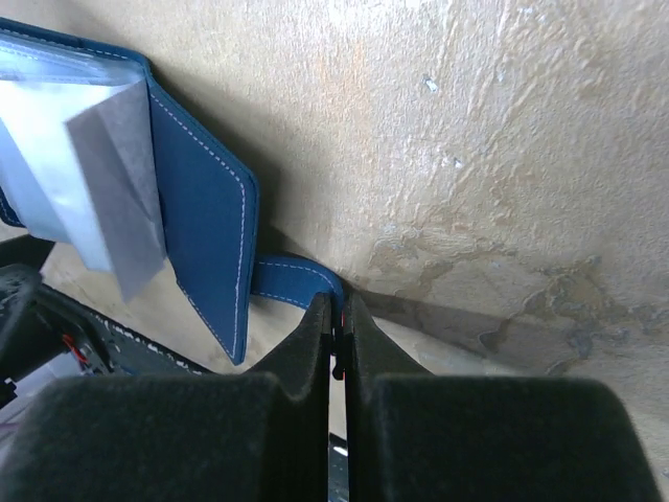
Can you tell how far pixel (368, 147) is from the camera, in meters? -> 0.114 m
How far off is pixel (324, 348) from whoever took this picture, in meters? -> 0.092 m
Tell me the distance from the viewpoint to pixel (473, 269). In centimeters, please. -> 11.5 cm
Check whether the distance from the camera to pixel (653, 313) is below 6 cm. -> no
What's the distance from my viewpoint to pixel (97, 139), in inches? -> 5.7 in
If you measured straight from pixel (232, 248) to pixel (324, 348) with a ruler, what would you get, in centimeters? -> 6.0 cm
